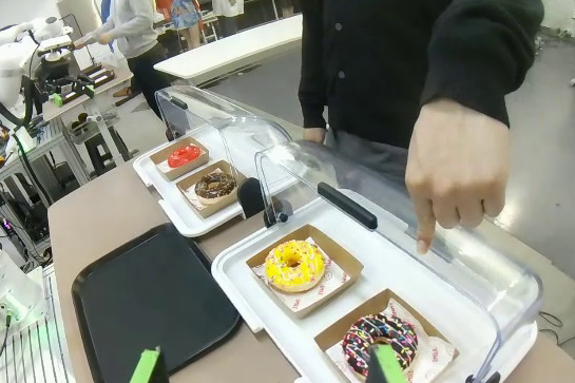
**Question:** I'd like to know the width of the yellow donut. Tell me briefly.
**Answer:** 92 millimetres

**Question:** From this vantage point, how far off is the small brown cardboard box at (307, 231)? Tell me briefly.
**Answer:** Looks like 637 millimetres.

